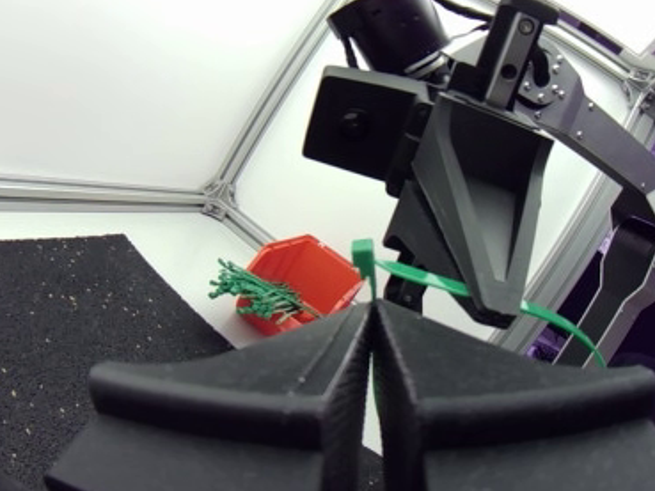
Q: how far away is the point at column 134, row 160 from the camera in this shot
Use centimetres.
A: Close to 68.2 cm.
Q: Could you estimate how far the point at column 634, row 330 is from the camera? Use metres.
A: I'd estimate 1.459 m.
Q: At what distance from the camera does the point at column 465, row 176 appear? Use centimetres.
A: I'd estimate 13.7 cm.
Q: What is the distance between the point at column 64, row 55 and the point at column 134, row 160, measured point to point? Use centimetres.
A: approx 27.5 cm
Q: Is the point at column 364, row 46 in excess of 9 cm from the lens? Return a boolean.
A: True
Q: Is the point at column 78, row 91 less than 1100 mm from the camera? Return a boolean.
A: True
